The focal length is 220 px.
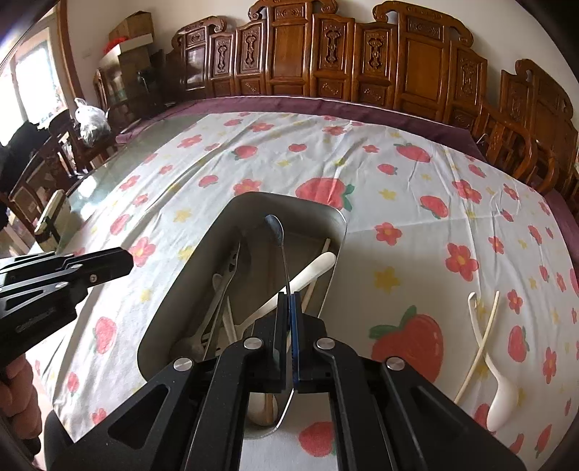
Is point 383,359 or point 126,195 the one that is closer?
point 383,359

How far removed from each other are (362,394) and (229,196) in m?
0.308

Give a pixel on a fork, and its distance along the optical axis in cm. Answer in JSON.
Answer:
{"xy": [225, 286], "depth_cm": 22.2}

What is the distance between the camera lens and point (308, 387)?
0.066 metres

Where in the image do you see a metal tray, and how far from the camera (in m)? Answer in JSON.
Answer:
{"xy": [180, 282], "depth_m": 0.174}

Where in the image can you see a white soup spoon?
[499,391]

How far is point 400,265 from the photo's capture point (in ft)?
0.742

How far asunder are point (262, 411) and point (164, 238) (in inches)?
9.69

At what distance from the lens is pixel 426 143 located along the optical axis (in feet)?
1.330

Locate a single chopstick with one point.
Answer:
(482,344)

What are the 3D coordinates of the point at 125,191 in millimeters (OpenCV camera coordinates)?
(-343, -112, 370)

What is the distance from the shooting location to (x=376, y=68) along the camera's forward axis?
767 millimetres

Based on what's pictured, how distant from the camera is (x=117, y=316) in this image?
204mm

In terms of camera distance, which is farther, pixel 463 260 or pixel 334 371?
pixel 463 260

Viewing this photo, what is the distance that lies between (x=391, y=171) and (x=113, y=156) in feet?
2.645

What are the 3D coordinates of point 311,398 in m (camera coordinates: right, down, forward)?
(0.019, 0.128, 0.153)

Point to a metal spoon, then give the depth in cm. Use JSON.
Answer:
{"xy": [275, 228], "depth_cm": 20.0}

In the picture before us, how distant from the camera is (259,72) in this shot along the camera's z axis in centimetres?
99.8

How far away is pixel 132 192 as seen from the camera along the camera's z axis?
0.363 m

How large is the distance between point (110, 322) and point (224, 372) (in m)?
0.248

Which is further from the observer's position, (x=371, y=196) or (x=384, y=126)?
(x=384, y=126)

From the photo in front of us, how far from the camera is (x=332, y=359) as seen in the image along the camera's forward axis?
0.233ft
